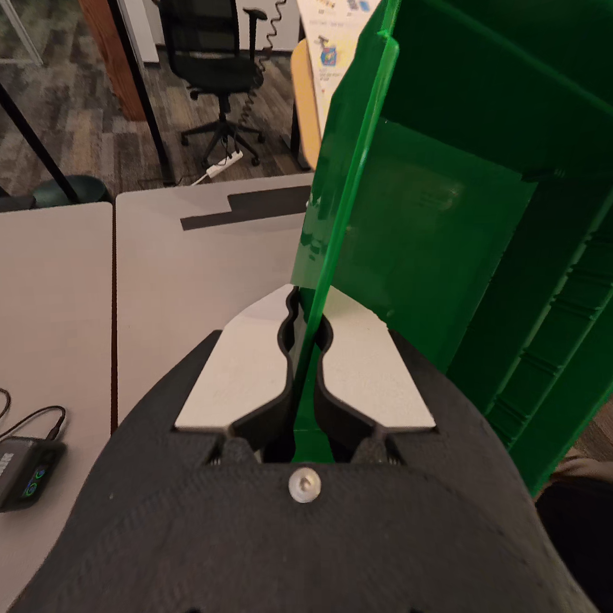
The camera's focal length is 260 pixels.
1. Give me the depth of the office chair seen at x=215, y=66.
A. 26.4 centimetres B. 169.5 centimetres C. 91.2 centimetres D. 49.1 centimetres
B
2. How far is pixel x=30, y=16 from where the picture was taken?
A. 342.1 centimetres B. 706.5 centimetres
A
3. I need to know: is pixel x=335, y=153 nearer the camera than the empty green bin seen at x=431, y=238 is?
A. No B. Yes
B
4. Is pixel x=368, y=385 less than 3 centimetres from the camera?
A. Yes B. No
B
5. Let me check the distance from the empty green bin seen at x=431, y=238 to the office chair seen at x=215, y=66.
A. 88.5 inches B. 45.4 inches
A
